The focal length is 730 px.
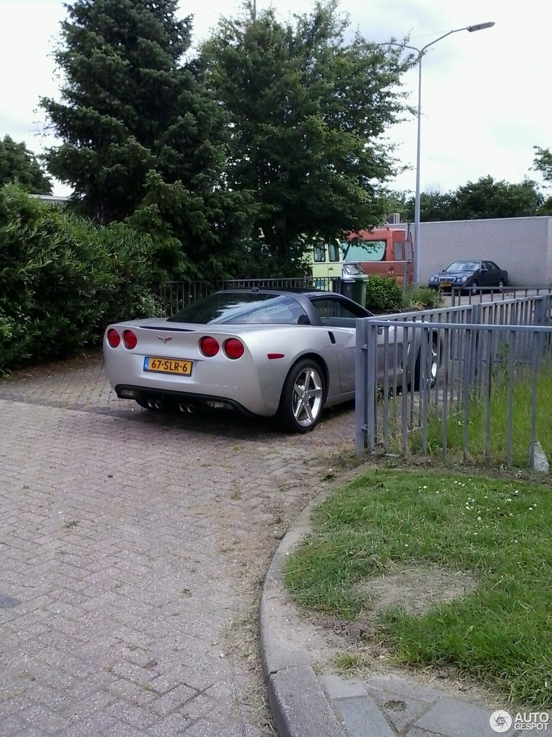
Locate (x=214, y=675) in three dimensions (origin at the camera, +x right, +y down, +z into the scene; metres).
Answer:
(-0.26, 1.27, 3.05)

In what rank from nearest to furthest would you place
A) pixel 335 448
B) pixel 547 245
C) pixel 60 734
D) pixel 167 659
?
pixel 60 734 → pixel 167 659 → pixel 335 448 → pixel 547 245

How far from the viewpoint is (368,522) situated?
4246 mm

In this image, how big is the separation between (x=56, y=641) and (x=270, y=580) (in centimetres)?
107

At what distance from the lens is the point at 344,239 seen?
18109mm

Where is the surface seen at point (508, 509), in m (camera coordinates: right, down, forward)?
(1.36, 0.82, 4.29)

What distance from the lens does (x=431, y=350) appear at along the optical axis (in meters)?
5.58

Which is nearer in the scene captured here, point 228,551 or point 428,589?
point 428,589

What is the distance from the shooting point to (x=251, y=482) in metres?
5.52

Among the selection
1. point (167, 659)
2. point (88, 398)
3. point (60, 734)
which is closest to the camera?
point (60, 734)

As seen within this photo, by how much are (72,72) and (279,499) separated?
11.3m

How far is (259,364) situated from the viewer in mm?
6383

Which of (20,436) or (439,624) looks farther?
(20,436)

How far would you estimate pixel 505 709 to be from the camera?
2.58 metres

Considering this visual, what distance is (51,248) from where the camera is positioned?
33.8 ft

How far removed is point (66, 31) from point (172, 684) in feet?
44.9

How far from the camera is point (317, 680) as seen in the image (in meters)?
2.84

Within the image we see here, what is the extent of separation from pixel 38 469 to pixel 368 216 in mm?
12573

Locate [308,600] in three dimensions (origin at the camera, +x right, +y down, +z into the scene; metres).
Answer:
(0.16, 1.09, 3.47)

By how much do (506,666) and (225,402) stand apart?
403cm

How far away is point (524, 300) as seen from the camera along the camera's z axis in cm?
891

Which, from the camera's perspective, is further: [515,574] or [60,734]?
[515,574]

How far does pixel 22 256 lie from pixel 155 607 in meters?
7.51
